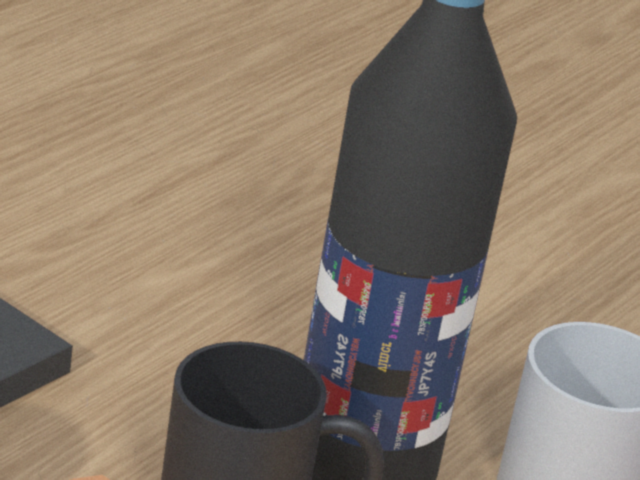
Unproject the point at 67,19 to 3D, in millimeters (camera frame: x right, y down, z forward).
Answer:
(-201, -176, 1563)

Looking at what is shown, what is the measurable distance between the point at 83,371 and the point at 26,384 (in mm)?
44

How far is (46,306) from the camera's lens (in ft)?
3.99

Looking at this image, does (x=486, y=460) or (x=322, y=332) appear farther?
(x=486, y=460)

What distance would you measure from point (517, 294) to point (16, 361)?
358mm

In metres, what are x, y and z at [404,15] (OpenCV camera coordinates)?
(0.072, -0.191, 1.663)

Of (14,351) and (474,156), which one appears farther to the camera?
(14,351)

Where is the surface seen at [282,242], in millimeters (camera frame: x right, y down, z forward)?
(-25, 2, 1322)

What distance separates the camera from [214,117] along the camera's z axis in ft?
4.79

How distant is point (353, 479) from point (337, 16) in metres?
0.64

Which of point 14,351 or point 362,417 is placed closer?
point 362,417

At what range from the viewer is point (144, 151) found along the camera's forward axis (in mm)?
1400

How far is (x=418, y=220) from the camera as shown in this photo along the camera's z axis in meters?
1.00

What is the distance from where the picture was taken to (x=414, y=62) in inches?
38.47

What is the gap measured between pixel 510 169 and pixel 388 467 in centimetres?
42.7

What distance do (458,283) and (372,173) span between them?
0.08 m

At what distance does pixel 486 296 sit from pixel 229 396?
30.1cm

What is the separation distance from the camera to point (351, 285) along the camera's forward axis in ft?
3.38

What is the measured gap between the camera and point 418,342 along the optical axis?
1.04m

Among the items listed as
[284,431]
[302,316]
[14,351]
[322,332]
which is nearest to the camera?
[284,431]

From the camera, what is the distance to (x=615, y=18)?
1722mm

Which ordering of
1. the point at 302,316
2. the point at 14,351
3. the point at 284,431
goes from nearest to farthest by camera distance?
the point at 284,431, the point at 14,351, the point at 302,316

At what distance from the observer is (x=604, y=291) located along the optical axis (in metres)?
1.33
